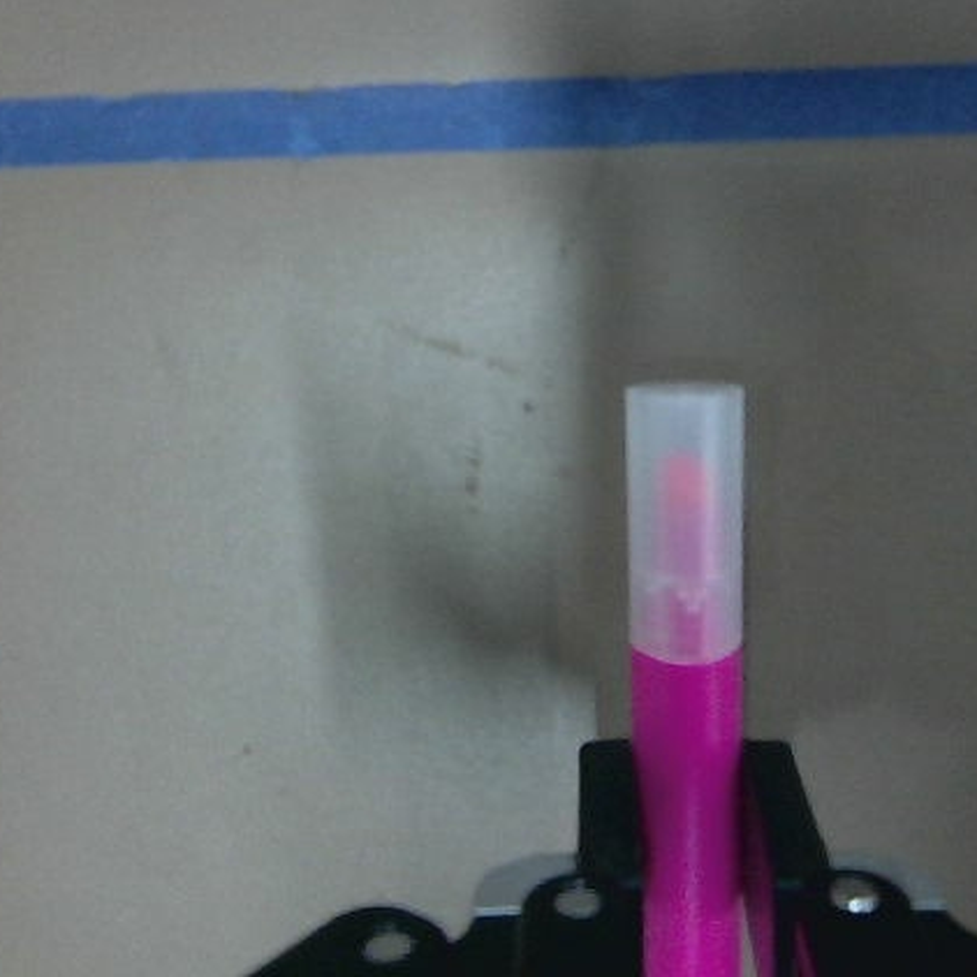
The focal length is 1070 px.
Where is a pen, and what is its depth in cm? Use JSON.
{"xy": [684, 427], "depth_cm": 14.1}
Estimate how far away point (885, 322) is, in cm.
16.4
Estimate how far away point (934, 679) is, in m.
0.173
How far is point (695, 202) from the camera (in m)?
0.162
